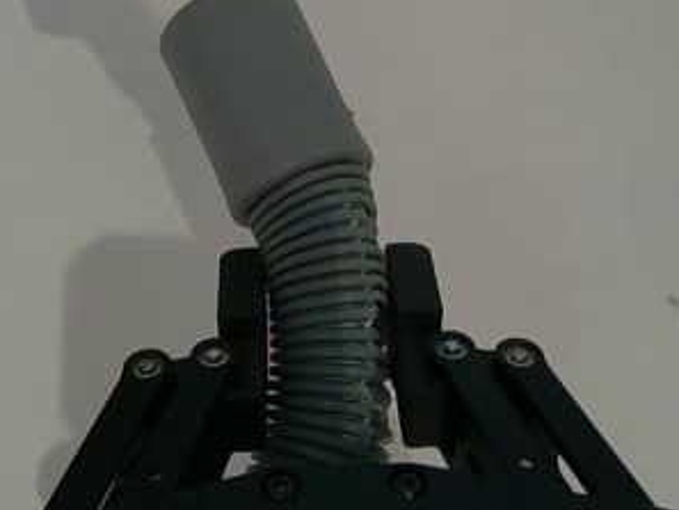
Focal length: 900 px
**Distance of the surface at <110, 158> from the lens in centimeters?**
31.1 cm.

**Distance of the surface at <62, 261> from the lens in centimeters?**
28.8 cm.

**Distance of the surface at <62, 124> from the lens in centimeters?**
31.1 cm.

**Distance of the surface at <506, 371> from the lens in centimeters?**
15.2 cm.

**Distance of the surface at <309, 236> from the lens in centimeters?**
16.5 cm.

